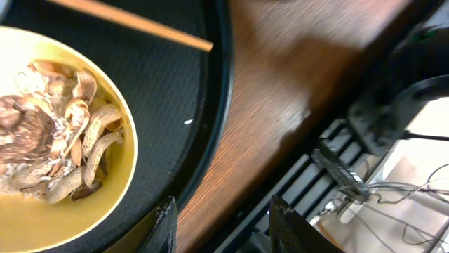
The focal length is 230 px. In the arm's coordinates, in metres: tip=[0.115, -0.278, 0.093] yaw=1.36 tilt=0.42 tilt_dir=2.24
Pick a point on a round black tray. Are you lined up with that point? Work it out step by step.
Round black tray: at (172, 78)
Where the gripper would land: (190, 150)
Gap right in the picture: about -0.014 m
Gap up in the picture: about 0.059 m
Picture right, in the arm's axes = (cos(yaw), sin(yaw)) = (cos(1.36), sin(1.36)) = (0.209, 0.978)
Picture up, in the arm's axes = (-sin(yaw), cos(yaw)) = (-0.978, 0.209)
Move = gap right * picture right + gap up * picture up = -0.014 * (0.209, 0.978) + 0.059 * (-0.978, 0.209) = (-0.061, -0.001) m
Goal = tip + move = (0.115, -0.278) + (-0.061, -0.001) = (0.054, -0.279) m
Distance to move = sqrt((-0.061)^2 + (-0.001)^2) = 0.061 m
Lined up (within 0.02 m)? 0.061 >= 0.02, so no
